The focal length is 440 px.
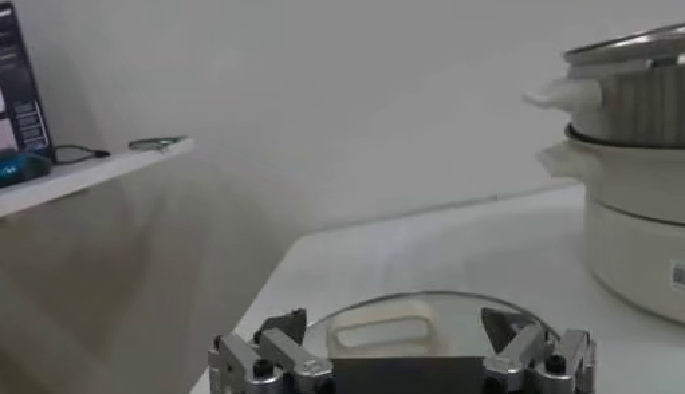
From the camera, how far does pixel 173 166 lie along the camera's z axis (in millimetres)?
825

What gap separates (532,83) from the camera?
671mm

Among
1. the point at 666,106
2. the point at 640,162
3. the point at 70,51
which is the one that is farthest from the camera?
the point at 70,51

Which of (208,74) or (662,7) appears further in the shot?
(208,74)

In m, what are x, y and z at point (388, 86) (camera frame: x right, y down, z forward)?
(0.075, -0.178, 0.715)

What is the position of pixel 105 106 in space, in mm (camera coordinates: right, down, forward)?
(-422, -161, 818)

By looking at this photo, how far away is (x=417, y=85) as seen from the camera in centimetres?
70.5

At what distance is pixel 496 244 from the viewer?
554mm

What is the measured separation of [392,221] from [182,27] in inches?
18.63

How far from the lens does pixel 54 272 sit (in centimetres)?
93.6

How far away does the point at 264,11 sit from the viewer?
0.72m

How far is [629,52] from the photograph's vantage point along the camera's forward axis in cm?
29.8

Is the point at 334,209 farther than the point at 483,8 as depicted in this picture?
Yes

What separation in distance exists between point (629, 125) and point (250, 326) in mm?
430

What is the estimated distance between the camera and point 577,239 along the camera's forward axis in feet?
1.69

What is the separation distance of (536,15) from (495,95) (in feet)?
0.42

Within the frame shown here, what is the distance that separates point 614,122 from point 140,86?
74.4cm

